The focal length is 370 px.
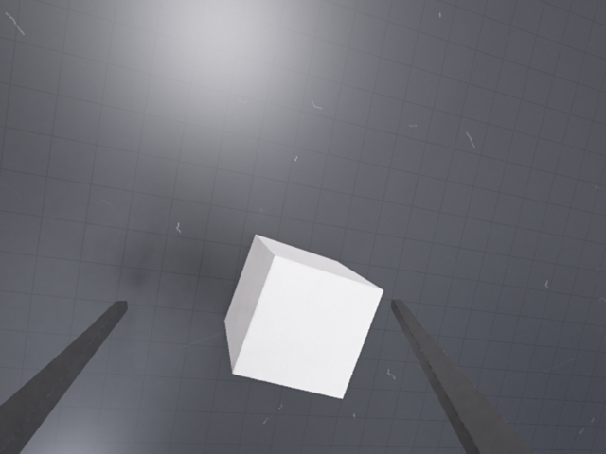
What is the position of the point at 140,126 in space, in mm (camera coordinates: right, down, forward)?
(-68, -42, 148)

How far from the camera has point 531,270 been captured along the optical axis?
8.31 inches

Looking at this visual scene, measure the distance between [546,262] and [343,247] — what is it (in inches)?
4.85

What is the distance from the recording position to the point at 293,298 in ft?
0.407

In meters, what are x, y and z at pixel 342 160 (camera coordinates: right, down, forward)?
(0.018, -0.032, 0.173)

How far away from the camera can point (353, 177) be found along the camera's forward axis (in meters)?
0.176

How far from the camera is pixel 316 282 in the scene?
126 millimetres

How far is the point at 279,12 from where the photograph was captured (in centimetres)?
15.7

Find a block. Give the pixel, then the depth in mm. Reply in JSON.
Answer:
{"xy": [298, 319], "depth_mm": 126}

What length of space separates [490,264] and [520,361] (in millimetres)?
64

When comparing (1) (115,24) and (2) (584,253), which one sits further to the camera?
(2) (584,253)

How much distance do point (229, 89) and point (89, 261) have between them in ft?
0.309

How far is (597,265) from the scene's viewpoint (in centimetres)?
22.3

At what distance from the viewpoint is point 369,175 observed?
17.8 centimetres

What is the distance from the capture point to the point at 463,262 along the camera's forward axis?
199 mm

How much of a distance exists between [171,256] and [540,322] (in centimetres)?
20.8
